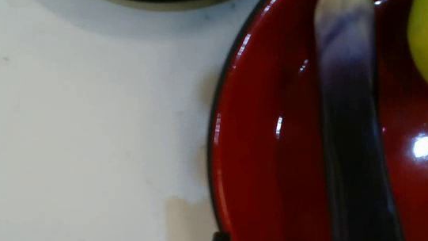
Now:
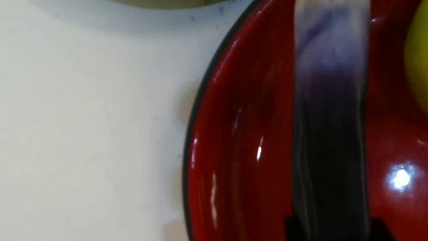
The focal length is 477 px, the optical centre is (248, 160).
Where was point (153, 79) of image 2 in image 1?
[175, 76]
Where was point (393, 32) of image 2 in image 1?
[397, 13]
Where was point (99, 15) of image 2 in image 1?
[119, 20]
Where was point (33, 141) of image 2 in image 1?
[70, 142]
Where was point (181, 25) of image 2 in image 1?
[196, 23]
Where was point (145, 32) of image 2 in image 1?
[164, 32]
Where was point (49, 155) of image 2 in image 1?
[86, 154]
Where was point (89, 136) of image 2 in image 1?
[120, 134]
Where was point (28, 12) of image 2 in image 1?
[55, 23]
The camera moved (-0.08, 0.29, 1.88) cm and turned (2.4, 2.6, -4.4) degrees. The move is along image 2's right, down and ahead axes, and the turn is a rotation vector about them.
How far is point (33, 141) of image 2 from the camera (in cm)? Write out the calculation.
Match in image 1: (70, 142)
Lens distortion: small
With the camera's turn undone = (70, 142) rotated by (-2.4, -2.6, 4.4) degrees = (46, 147)
Shift in x = 46 - 33 = 13 px
Pixels from centre = 46 - 248 = -202 px
Depth = (focal length × move right - pixels from centre × move ahead) / shift = (477 × (-0.08) - (-202) × 1.88) / 13 = (-38.16 - (-379.76)) / 13 = 341.6 / 13 = 26.3 cm
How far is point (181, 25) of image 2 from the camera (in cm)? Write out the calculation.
Match in image 1: (196, 23)
Lens distortion: small
With the camera's turn undone = (196, 23) rotated by (-2.4, -2.6, 4.4) degrees = (185, 39)
Shift in y = 39 - 25 = 14 px
Pixels from centre = 39 - 160 = -121 px
Depth = (focal length × move down - pixels from centre × move ahead) / shift = (477 × 0.29 - (-121) × 1.88) / 14 = (138.33 - (-227.48)) / 14 = 365.81 / 14 = 26.1 cm
